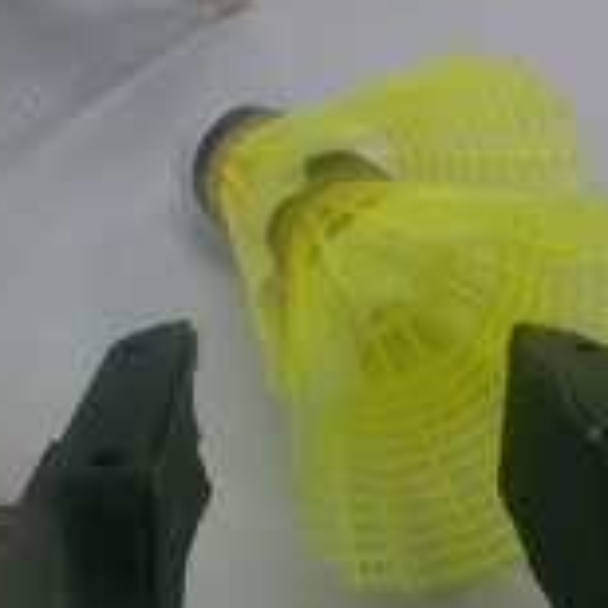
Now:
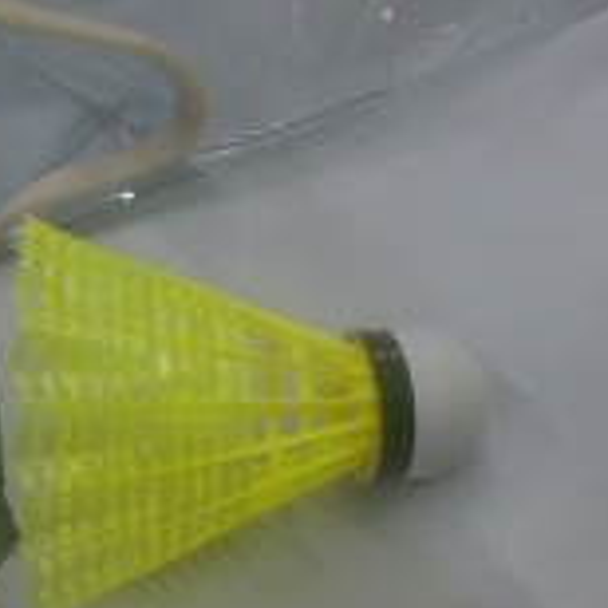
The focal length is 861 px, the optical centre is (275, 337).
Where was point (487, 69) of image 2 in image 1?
out of view
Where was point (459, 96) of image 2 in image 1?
out of view
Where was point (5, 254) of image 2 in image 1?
out of view
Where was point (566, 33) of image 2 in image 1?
[66, 124]
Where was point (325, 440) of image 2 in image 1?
out of view
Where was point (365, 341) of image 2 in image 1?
out of view
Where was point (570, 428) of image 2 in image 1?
out of view
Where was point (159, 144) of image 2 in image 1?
out of view
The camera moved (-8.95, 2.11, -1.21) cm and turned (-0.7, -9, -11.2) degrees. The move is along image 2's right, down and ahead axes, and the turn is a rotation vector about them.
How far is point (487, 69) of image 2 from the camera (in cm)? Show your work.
In image 1: out of view, so can't triangulate
Depth: about 23.7 cm
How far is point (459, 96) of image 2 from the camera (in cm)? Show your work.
In image 1: out of view, so can't triangulate
Depth: about 23.1 cm
